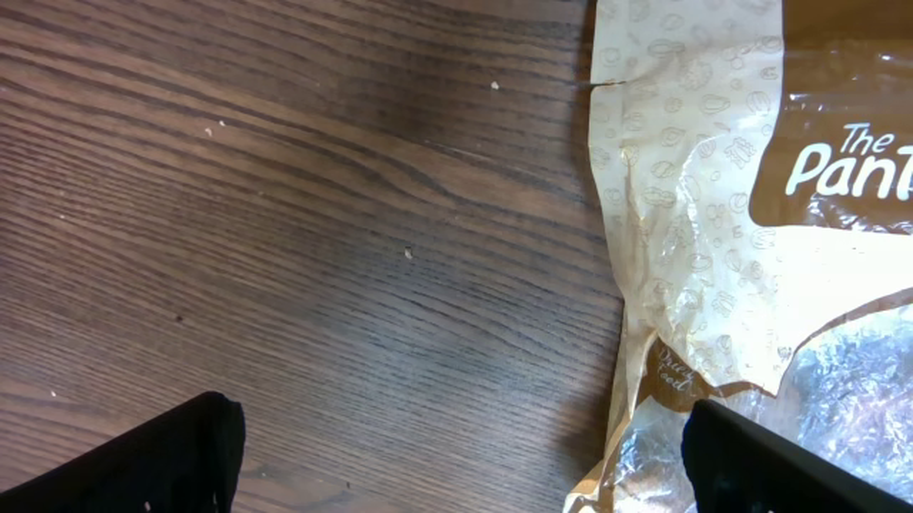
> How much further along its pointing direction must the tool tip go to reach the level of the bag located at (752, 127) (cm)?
4.4 centimetres
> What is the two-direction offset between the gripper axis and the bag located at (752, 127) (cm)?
right by 7.3 centimetres, up by 5.2 centimetres
